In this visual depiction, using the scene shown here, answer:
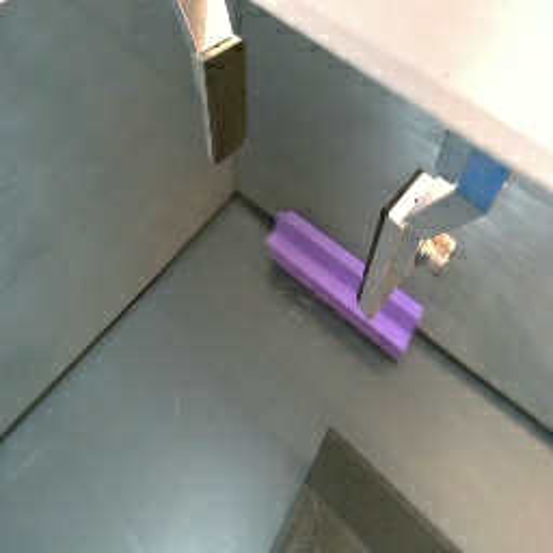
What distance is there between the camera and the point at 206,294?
13.51 inches

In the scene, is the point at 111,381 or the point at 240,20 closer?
the point at 111,381

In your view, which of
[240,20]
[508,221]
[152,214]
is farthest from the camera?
[240,20]

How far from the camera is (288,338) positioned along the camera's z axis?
1.057 feet

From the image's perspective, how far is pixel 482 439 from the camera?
28.0 cm

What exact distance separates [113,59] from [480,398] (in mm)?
407

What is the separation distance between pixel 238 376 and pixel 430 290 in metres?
0.186

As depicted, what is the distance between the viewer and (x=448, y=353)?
31.5 centimetres

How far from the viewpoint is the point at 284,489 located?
10.33 inches

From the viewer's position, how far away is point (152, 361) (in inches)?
12.19

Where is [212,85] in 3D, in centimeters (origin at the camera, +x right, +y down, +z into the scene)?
(-2.7, -6.8, 15.7)

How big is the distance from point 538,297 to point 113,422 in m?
0.364

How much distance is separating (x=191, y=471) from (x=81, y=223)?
0.190m

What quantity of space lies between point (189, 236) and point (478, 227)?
0.916 ft

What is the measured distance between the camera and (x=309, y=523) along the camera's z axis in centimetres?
24.6

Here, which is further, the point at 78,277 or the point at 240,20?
the point at 240,20

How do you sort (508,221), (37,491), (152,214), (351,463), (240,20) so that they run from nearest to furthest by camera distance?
(351,463), (37,491), (508,221), (152,214), (240,20)

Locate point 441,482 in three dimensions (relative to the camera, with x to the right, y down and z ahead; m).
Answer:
(0.136, 0.121, 0.265)

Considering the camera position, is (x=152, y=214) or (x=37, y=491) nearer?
(x=37, y=491)

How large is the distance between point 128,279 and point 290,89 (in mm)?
224

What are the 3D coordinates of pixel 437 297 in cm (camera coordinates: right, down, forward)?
(15.3, 1.3, 30.8)

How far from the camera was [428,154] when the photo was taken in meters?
0.309

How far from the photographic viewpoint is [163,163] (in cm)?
34.5
